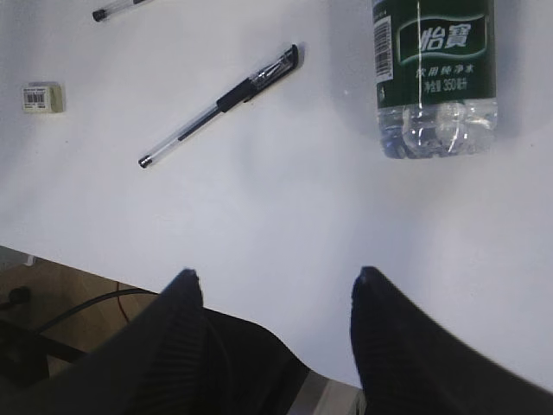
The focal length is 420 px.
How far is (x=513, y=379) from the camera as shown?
2.70 inches

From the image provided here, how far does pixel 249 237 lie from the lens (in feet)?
1.044

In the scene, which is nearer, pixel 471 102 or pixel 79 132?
pixel 471 102

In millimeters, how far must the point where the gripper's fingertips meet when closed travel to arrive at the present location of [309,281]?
192

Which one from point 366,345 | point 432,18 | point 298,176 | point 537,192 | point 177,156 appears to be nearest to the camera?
point 366,345

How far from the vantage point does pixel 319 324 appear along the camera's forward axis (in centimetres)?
31.0

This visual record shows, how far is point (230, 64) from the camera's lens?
0.986ft

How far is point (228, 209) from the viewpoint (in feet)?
1.052

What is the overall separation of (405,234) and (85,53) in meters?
0.282

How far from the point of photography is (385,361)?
8.9 centimetres

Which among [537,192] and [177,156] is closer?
[537,192]

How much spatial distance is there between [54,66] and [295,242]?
24.8 centimetres

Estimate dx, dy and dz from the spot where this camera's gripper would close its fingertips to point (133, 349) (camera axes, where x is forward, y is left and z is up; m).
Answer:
(-0.044, 0.025, -0.003)

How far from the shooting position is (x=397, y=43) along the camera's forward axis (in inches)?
8.29

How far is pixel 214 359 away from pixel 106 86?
31.4 centimetres

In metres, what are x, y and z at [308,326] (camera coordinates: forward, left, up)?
(0.313, -0.022, -0.099)

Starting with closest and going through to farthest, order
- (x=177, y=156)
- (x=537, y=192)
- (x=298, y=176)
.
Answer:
1. (x=537, y=192)
2. (x=298, y=176)
3. (x=177, y=156)

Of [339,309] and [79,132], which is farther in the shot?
[79,132]

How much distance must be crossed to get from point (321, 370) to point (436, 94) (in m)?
0.215

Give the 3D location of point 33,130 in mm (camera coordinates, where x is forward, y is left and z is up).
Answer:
(376, 215, 54)

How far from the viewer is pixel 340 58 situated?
27.4cm

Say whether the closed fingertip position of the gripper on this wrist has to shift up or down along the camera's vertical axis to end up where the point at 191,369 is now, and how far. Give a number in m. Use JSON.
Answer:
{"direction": "down", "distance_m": 0.018}

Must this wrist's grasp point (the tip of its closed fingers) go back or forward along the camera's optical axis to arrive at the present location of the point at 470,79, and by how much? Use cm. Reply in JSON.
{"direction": "forward", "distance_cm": 8.1}

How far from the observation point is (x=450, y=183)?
26.3 centimetres

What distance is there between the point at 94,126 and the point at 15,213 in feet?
0.427

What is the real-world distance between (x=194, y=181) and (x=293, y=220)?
0.084 metres

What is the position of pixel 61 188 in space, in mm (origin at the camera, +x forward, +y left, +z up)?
(376, 190, 2)
